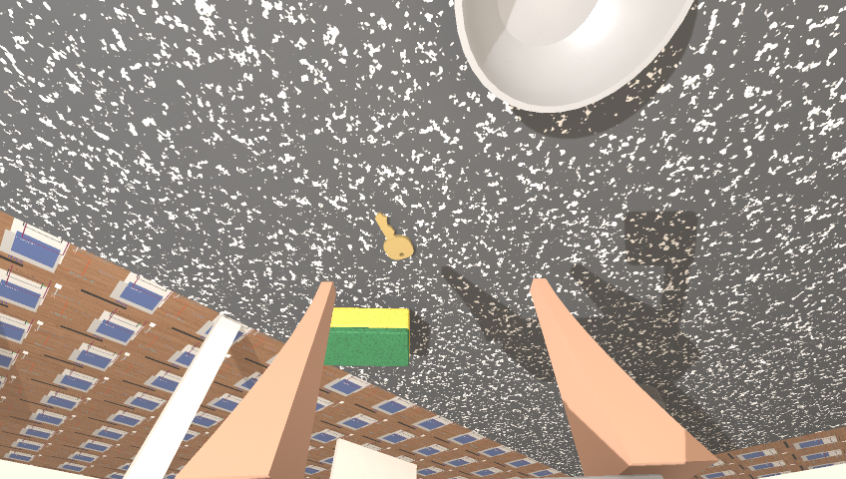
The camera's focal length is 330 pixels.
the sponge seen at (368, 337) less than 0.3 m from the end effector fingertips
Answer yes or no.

Yes

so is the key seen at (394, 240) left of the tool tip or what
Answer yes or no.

Yes

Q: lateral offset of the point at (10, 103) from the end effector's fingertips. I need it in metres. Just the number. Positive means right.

-0.243

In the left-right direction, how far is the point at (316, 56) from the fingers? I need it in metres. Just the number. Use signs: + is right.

-0.060

